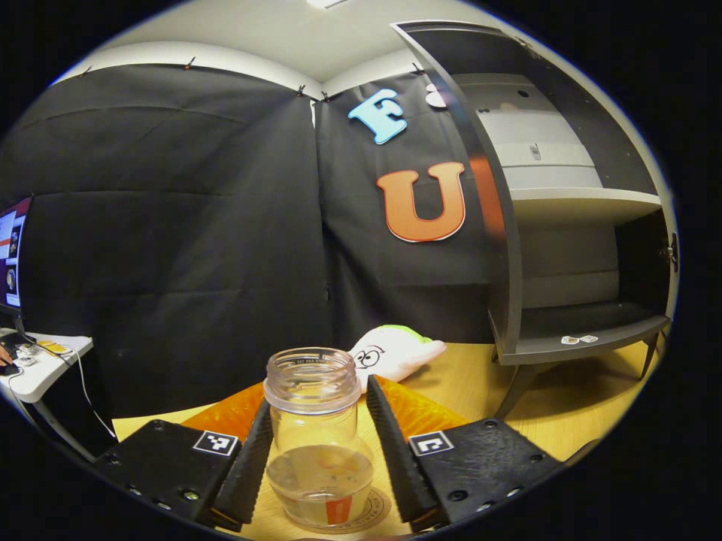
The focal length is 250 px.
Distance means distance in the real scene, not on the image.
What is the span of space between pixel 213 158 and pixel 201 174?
9.0cm

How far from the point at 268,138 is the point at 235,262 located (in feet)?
2.00

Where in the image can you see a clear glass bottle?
(319,450)

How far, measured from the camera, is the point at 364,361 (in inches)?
16.62

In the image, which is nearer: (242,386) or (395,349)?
(395,349)

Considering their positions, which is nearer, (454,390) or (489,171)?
(489,171)

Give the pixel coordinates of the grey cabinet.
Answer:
(578, 225)

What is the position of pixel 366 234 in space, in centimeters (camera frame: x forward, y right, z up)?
(89.5, 2.3, 15.4)

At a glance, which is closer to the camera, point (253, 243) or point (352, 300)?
point (253, 243)

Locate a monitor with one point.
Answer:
(3,259)

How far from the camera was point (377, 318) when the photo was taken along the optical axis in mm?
882

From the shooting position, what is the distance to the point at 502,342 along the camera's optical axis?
27.2cm

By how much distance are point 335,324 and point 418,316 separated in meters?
0.35

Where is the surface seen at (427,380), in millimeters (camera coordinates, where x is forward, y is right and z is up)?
(472, 157, -279)

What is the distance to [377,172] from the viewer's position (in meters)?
0.88

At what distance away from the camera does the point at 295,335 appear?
859 mm

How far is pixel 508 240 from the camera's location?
23.9 cm

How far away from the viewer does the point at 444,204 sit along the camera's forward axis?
29.77 inches

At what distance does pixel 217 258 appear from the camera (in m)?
0.70

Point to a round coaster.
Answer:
(377, 512)

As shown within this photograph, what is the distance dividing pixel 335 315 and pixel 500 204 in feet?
2.68
